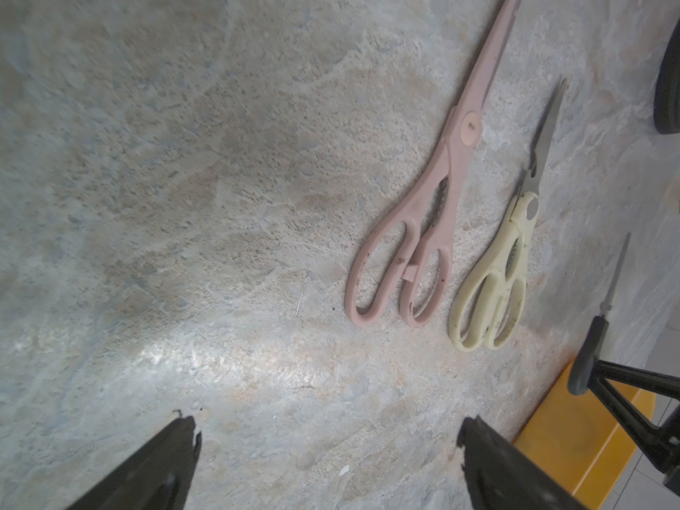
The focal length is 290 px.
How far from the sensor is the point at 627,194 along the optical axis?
32.3 centimetres

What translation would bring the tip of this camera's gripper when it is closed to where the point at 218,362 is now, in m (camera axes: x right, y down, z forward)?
(-0.055, -0.006, 0.040)

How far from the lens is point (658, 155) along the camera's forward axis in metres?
0.34

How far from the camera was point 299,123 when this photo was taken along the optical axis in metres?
0.13

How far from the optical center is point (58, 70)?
8.7 centimetres

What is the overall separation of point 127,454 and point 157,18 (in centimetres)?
16.3

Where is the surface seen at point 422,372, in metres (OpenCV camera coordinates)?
(0.062, 0.085, 0.216)

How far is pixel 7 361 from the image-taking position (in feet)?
0.31

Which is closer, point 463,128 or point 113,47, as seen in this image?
point 113,47

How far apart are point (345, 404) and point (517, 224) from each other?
17.1 cm

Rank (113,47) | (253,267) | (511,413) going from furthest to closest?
(511,413), (253,267), (113,47)

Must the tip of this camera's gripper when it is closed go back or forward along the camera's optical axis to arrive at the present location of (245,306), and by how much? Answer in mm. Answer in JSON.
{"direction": "forward", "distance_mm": 41}

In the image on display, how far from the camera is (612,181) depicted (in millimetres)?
297

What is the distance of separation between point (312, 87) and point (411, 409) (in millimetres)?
214

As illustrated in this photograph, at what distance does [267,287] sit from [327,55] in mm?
101

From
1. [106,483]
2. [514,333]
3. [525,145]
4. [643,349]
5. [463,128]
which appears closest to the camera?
[106,483]

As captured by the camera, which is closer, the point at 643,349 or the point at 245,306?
the point at 245,306

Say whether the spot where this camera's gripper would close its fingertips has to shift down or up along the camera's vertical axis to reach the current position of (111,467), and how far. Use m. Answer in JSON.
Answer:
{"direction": "down", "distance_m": 0.033}

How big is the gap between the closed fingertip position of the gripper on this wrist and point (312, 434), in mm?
96

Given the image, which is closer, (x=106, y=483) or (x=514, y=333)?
(x=106, y=483)

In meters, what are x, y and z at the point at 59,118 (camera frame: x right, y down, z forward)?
(-0.089, -0.041, 0.090)

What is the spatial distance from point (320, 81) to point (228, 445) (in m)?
0.17

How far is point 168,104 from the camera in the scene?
0.338 feet

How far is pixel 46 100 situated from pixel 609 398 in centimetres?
41.5

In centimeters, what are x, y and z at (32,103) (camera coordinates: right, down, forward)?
(-9.4, -4.4, 8.6)

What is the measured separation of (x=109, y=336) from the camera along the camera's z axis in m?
0.11

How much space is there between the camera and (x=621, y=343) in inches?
18.07
